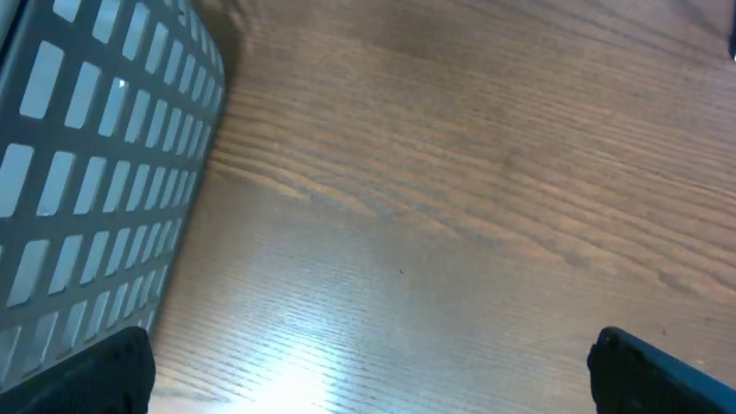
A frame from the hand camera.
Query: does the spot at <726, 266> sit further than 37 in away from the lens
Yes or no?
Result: No
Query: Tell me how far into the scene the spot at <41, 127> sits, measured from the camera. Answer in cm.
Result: 16.1
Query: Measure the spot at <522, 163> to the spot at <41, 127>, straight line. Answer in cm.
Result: 33.7
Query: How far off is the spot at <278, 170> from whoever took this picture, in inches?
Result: 15.4
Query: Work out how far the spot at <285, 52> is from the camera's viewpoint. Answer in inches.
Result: 15.5
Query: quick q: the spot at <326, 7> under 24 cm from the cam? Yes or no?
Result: No
